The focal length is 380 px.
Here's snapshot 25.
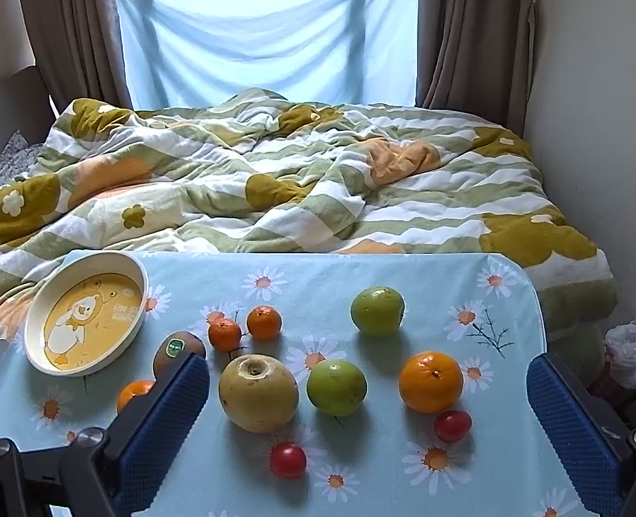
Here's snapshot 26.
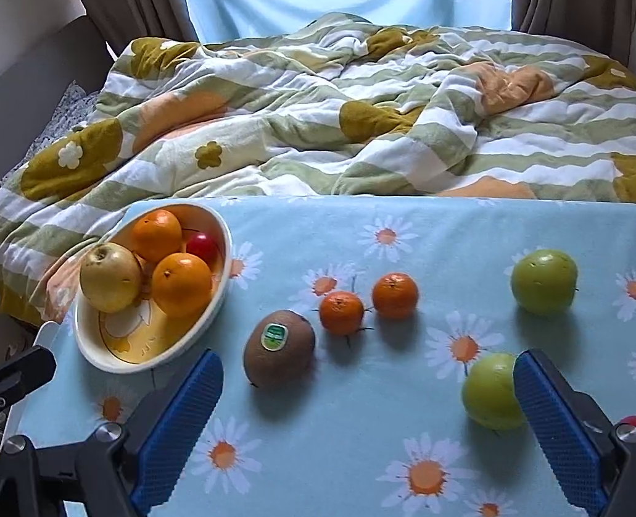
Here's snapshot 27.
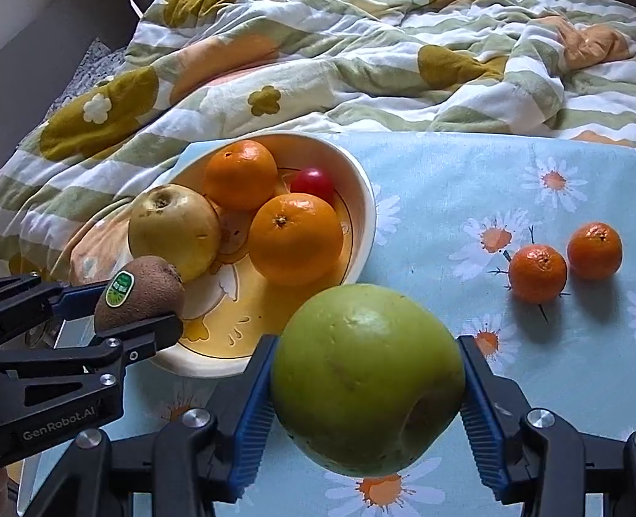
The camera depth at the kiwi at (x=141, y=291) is 0.2 m.
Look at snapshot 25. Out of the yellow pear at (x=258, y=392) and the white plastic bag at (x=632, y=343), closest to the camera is the yellow pear.
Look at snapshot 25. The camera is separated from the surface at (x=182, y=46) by 1.4 m.
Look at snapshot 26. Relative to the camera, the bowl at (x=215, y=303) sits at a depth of 0.3 m.
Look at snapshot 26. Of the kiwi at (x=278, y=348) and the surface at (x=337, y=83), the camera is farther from the surface at (x=337, y=83).
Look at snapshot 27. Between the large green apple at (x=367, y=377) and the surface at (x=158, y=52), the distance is 1.1 m.
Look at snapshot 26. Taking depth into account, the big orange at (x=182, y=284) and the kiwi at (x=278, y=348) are 0.1 m apart.
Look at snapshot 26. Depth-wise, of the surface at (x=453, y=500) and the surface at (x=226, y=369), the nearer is the surface at (x=453, y=500).
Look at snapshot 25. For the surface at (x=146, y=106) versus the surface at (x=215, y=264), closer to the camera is the surface at (x=215, y=264).
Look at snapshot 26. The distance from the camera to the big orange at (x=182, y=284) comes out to 0.3 m.
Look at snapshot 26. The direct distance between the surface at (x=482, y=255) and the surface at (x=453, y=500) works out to 0.2 m.
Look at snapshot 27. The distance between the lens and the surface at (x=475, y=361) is 0.1 m.
